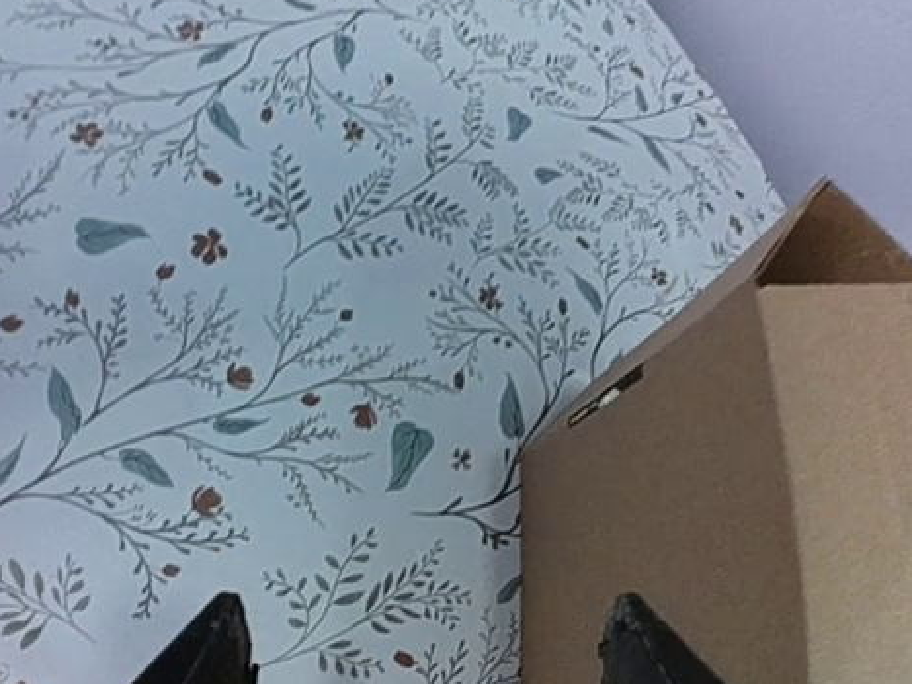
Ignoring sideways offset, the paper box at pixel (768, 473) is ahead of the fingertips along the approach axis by 0.045 meters.
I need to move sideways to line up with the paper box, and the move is 0.079 meters right.
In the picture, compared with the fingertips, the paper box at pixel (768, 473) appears higher.
